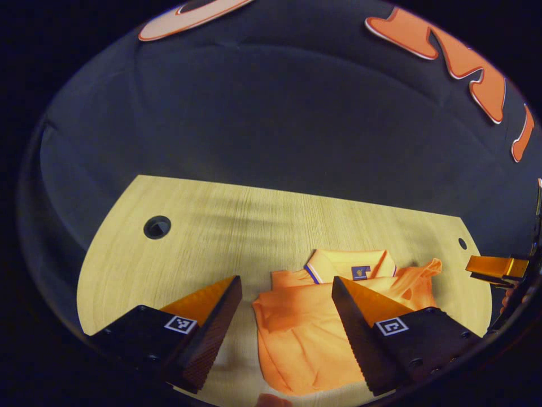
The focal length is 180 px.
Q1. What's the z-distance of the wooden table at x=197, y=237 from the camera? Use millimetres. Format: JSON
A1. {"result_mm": 289}

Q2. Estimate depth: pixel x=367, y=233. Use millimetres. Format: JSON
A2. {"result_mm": 332}

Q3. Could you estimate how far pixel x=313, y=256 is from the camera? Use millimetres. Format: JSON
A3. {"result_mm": 276}

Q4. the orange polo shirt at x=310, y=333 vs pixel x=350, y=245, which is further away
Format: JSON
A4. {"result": "pixel x=350, y=245"}

